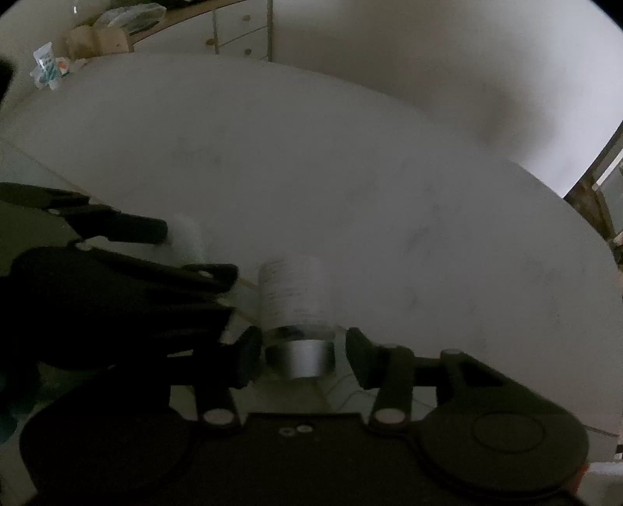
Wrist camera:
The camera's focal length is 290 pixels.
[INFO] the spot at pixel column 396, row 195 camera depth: 23.8 centimetres
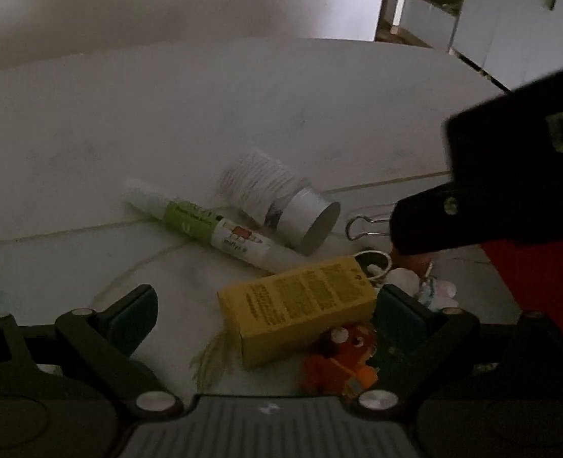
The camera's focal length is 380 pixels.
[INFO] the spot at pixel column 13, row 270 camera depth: 19.9 centimetres
